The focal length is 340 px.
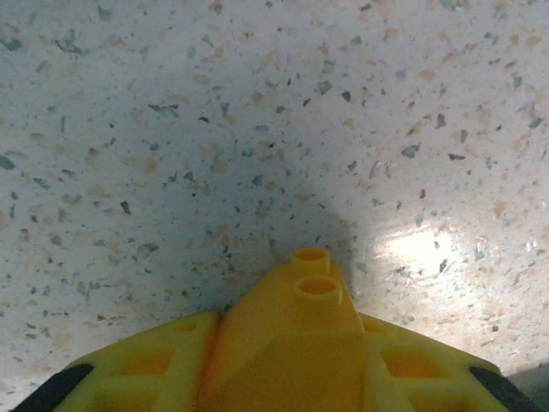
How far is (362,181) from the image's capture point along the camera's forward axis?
0.09 metres

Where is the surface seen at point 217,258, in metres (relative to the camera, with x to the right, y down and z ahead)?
(-0.015, 0.014, 0.088)

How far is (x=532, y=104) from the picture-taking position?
0.08 m

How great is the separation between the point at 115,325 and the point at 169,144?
5.3 cm

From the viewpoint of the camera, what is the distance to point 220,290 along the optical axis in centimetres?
9.1

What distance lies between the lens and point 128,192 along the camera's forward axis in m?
0.08

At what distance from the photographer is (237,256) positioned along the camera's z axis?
0.290ft

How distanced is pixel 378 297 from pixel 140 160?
0.07 metres

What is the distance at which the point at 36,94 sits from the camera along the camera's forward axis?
0.246ft

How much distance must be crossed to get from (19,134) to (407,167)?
0.09m

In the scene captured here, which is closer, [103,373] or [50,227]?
[103,373]

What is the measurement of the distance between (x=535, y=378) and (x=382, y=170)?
86 millimetres

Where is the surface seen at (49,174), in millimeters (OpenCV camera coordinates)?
(-54, -7, 80)

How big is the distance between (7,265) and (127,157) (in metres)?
0.04

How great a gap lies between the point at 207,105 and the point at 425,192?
58 millimetres

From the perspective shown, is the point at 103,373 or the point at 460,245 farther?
the point at 460,245

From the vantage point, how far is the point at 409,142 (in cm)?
8.3

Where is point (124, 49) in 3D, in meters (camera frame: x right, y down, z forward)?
(-0.033, -0.034, 0.073)

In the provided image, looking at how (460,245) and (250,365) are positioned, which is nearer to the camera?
(250,365)

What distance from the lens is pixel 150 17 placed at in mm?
72

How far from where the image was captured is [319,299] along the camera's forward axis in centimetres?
6.5
